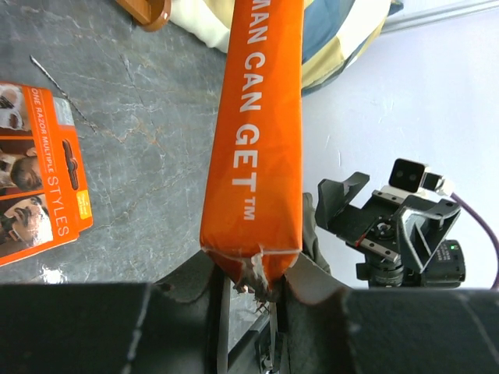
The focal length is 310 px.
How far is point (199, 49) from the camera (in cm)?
45.3
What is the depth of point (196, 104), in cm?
43.3
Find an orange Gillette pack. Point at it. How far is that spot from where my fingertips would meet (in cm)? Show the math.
Where the fingertips would meet: pixel (250, 226), depth ~ 14.9 cm
Orange Gillette pack: pixel (253, 202), depth ~ 6.8 cm
Ahead = object depth - fingertip depth = 6.8 - 14.9 = -8.1 cm
Right of the fingertips ~ 0.2 cm
Down from the fingertips ~ -1.5 cm
Distance = sqrt(ahead**2 + right**2 + down**2) = sqrt((-8.1)**2 + 0.2**2 + (-1.5)**2) = 8.2 cm
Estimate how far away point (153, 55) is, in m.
0.344
